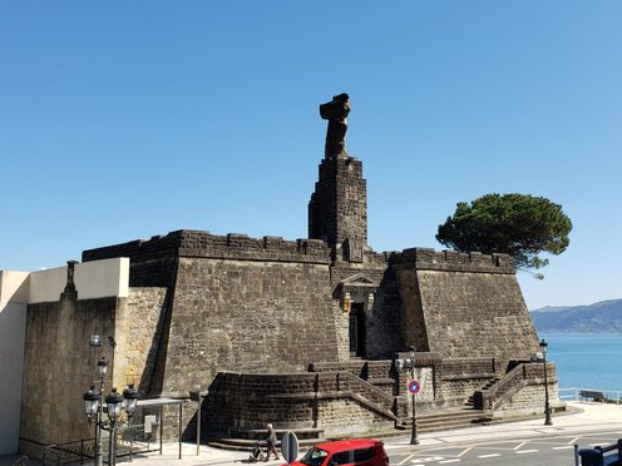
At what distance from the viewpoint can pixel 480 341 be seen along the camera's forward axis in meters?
34.8

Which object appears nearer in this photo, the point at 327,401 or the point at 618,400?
the point at 327,401

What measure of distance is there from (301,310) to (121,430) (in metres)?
9.95

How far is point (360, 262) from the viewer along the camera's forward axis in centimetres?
3349

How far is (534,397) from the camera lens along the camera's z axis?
102ft

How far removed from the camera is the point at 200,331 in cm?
2765

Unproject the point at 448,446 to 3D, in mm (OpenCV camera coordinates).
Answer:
(5314, 8266, 23779)

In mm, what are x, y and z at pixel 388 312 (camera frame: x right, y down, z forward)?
(4273, 4401, 34081)

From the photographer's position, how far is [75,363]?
2808 cm

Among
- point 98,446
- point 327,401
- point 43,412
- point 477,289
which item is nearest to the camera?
point 98,446

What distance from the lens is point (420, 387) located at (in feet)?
88.1

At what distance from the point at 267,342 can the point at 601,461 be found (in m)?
18.2

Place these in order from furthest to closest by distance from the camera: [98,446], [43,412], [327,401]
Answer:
[43,412] > [327,401] > [98,446]

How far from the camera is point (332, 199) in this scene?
32537 mm

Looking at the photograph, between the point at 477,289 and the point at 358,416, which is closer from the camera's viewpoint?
the point at 358,416

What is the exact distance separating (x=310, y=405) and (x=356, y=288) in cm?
920

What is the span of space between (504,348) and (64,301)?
2374cm

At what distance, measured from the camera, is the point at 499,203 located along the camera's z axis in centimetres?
5192

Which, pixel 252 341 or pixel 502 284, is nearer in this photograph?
pixel 252 341

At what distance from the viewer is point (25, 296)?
33.5 metres

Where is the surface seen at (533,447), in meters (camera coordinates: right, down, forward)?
(8.46, 8.18, 23.16)

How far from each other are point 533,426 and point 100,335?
1969 cm

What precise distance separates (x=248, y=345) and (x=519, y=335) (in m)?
17.4
